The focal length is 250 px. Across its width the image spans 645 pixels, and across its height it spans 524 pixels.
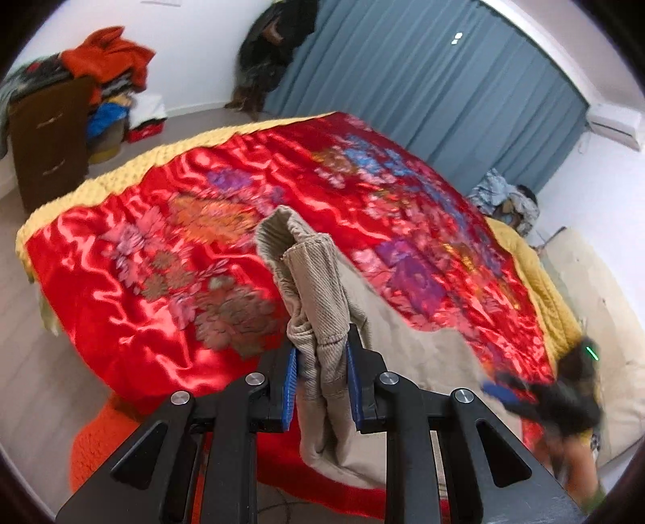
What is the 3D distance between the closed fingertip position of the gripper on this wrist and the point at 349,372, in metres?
0.039

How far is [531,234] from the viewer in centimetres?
178.9

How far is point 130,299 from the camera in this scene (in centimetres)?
19.7

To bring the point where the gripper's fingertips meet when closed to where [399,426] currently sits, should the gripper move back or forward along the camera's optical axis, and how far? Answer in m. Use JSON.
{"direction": "back", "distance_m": 0.071}

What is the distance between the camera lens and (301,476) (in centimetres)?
16.4

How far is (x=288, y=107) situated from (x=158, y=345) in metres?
2.715

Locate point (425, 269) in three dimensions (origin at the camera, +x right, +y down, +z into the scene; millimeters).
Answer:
(224, 5, 496)

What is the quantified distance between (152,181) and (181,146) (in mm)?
142

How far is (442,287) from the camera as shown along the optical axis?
1.621 feet

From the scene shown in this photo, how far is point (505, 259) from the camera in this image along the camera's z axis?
0.960 metres

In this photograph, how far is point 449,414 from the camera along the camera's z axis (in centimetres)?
6.5

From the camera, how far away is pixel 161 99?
117.5cm

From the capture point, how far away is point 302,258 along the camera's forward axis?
0.364ft

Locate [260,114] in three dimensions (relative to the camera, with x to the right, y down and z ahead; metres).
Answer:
(-0.611, -1.593, 2.197)

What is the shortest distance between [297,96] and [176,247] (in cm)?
254.7

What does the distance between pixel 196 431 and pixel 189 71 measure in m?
2.267

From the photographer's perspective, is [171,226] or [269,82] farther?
[269,82]

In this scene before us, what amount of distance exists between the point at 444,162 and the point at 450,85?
2.620 ft

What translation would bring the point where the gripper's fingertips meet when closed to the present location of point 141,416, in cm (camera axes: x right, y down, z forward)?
(-14.8, 8.9, 0.9)

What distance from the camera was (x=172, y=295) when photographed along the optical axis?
0.227 metres

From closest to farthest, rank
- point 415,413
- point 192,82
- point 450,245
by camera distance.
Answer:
point 415,413 → point 450,245 → point 192,82

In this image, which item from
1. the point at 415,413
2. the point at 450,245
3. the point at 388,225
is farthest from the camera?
the point at 450,245

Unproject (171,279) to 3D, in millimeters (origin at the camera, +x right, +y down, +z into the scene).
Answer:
(-165, 13, 243)

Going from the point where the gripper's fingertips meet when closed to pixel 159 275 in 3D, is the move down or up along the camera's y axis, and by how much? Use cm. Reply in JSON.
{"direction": "up", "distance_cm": 2.6}

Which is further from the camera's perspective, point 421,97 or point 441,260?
point 421,97

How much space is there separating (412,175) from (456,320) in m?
0.876

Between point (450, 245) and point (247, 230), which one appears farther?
point (450, 245)
